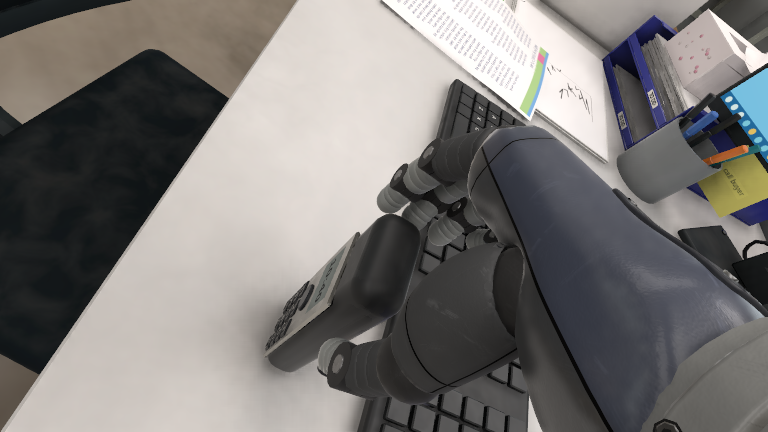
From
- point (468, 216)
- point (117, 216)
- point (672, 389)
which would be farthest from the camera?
point (117, 216)

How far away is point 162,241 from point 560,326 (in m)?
0.270

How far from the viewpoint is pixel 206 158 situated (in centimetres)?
32.1

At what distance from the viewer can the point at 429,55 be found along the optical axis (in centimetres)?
53.7

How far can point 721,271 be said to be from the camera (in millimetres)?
75

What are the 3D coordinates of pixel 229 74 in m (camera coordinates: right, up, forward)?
(-0.489, 0.448, 1.320)

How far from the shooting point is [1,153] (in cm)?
48.5

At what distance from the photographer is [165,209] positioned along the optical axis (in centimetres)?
28.8

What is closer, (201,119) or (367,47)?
(367,47)

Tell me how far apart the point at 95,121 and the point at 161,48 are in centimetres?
83.3

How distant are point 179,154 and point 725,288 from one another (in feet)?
2.069

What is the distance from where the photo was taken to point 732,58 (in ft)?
2.029

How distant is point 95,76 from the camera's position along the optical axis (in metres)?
1.105

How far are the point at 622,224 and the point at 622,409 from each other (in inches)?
1.50

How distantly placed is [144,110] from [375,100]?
14.36 inches

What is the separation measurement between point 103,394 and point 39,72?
1.169 meters

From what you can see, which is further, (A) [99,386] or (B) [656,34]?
(B) [656,34]

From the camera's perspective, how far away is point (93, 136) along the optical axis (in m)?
0.544

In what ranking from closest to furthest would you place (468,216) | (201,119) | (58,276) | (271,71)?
(468,216)
(271,71)
(58,276)
(201,119)

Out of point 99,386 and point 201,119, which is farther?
point 201,119

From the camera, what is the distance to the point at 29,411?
210 millimetres

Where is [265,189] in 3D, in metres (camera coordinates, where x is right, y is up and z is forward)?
(-0.095, 0.021, 0.333)

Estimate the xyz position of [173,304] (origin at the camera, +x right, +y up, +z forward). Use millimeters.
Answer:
(-133, -56, 263)
